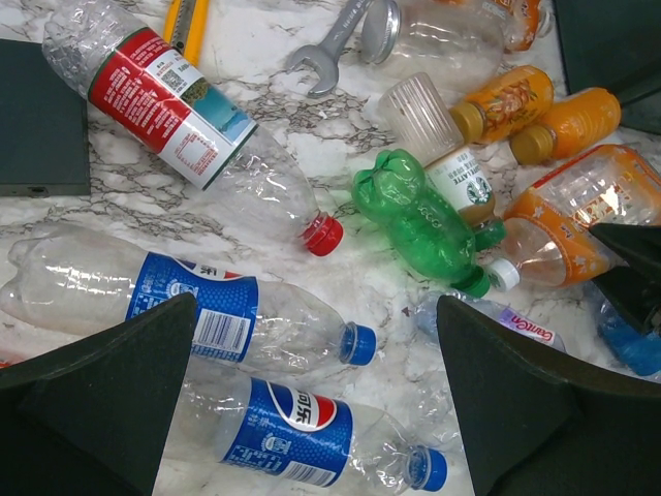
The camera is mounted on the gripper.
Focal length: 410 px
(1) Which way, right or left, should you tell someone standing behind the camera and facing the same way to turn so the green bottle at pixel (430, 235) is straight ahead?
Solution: Right.
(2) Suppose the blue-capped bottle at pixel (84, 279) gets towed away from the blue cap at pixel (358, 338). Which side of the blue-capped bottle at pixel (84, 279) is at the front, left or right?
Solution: Left.
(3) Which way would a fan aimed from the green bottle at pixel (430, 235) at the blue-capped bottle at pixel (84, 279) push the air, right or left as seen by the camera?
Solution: Left.
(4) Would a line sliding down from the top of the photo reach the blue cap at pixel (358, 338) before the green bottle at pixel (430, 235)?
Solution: No.
